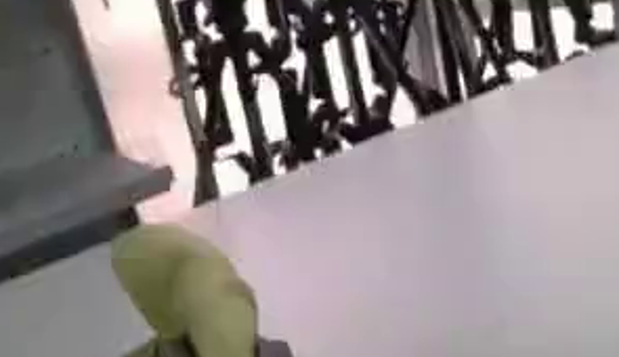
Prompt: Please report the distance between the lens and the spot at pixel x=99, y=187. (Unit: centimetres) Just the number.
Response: 103.1

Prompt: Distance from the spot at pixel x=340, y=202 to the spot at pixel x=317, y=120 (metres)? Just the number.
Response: 0.820

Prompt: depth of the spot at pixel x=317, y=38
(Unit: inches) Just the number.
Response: 51.6

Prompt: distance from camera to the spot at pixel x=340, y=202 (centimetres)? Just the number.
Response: 55.1

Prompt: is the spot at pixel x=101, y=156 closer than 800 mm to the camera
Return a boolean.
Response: false

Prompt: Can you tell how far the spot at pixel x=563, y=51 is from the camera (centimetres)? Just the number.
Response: 169.8

